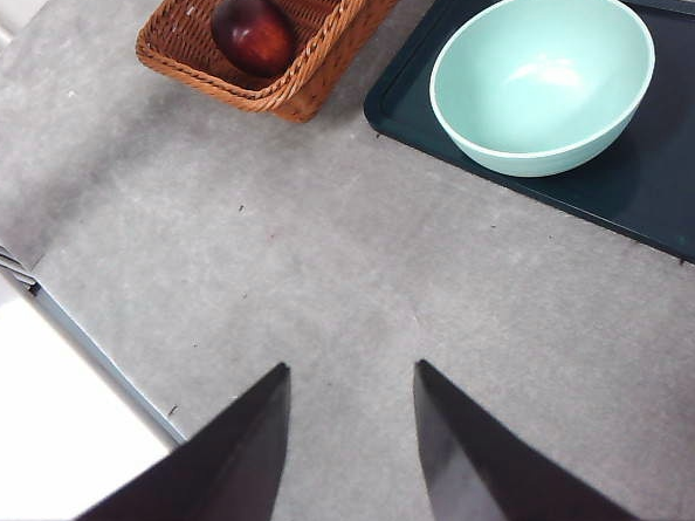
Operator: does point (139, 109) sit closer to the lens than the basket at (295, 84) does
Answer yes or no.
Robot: no
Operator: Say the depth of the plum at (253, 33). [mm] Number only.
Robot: 413
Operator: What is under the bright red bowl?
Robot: The bowl is pale green, on a dark tray.
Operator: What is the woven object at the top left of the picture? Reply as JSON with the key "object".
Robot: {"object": "basket"}
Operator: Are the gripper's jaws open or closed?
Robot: The gripper's jaws are open, with a gap between them.
